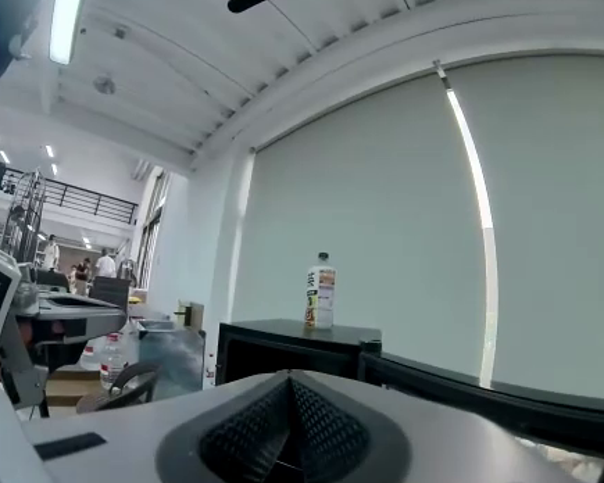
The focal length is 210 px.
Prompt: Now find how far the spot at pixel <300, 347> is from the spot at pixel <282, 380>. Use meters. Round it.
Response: 0.34 m

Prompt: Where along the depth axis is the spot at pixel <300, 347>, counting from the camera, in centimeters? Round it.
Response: 40 cm

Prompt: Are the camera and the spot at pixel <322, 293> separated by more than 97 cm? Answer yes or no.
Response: no

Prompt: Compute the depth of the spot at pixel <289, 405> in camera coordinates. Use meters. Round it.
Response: 0.09 m

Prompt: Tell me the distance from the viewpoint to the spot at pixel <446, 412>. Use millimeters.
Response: 54 mm

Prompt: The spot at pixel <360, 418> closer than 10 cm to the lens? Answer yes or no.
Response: yes

